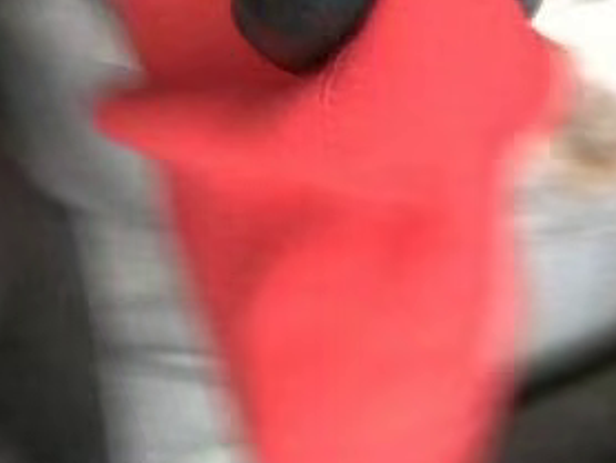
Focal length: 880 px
In three-dimensional space, how far apart are the spot at pixel <397, 9> and the spot at pixel <399, 264> in centimetres? Number only.
4.4
Nearer to camera: the spot at pixel <397, 9>, or the spot at pixel <404, 311>?
spot at pixel <397, 9>
In this picture, how far from the camera is the spot at pixel <399, 264> in centimetres? Number only.
10.6
Looking at this photo, what's the depth of the spot at pixel <444, 218> in centimetres? Number only.
9.9
Any idea how far the spot at pixel <404, 311> is from the spot at pixel <444, 218> in centimetres? Number only.
2.0
